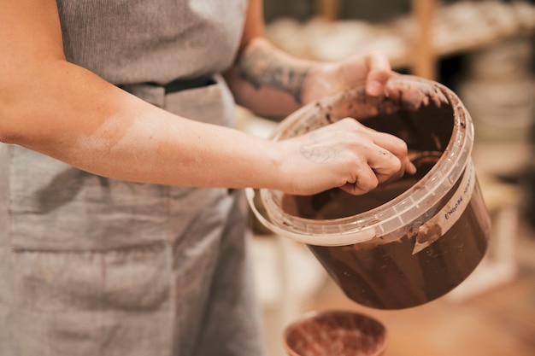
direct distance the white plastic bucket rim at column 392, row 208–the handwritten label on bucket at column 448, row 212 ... 6.2 cm
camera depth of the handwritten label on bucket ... 82.8 cm
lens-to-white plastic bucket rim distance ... 80.6 cm
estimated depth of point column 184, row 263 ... 97.8 cm
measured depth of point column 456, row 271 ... 87.1 cm
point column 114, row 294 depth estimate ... 92.9 cm
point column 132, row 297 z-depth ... 94.0 cm
